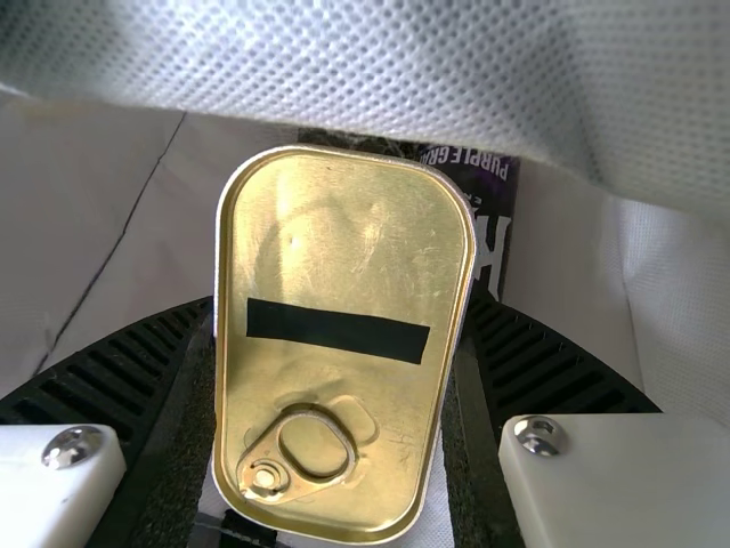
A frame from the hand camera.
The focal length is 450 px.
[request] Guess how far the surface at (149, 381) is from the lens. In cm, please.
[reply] about 8.3 centimeters
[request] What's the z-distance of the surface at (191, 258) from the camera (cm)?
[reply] about 19.4 centimeters
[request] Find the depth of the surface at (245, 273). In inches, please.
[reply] about 3.8 inches
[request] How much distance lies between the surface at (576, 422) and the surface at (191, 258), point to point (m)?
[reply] about 0.169 meters
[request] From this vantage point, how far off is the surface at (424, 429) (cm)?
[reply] about 10.2 centimeters
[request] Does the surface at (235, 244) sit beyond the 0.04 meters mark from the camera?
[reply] yep
